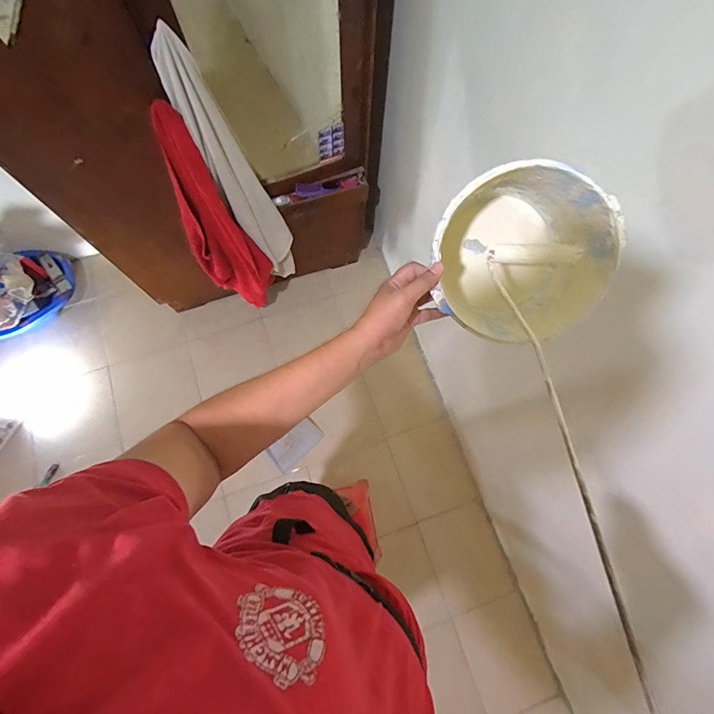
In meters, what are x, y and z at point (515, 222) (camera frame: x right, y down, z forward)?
(0.263, -0.223, 0.643)

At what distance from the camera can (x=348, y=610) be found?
12.90 inches

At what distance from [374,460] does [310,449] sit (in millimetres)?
311

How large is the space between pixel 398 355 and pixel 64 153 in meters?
1.40

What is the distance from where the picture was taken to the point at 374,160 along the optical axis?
1650 mm

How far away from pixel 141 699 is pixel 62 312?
2.40 m

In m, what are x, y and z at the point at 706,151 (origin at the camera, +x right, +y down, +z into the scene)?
(0.443, -0.260, 0.490)

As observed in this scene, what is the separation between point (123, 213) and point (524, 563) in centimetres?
205.3

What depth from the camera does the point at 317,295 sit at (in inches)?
82.51

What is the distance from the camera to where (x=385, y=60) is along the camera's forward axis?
1.31 meters

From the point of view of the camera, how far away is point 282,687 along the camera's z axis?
0.21 metres

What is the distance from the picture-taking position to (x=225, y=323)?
2011 millimetres

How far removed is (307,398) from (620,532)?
97.1 centimetres

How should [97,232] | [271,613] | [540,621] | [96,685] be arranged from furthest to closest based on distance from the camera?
[540,621] > [97,232] > [271,613] > [96,685]

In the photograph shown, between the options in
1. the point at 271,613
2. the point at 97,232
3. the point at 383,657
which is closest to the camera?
the point at 271,613

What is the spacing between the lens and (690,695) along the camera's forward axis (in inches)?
28.04

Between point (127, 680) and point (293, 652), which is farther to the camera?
point (293, 652)

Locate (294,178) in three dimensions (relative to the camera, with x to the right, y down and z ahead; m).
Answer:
(-0.225, -0.637, 1.383)

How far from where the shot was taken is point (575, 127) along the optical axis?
0.69 metres

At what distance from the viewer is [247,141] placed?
5.426ft

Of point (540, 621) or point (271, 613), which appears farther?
point (540, 621)

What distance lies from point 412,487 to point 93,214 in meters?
1.65
